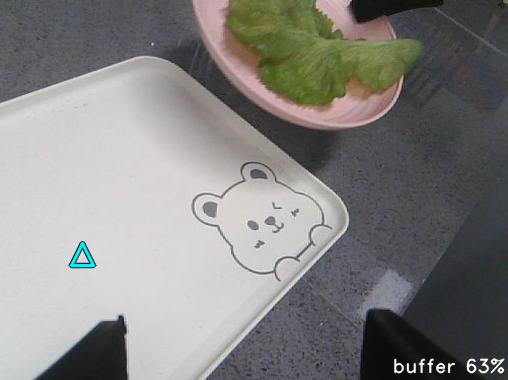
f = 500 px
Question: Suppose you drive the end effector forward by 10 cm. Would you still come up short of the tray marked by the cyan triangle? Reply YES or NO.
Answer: YES.

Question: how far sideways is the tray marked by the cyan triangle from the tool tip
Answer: Left by 10.7 cm.

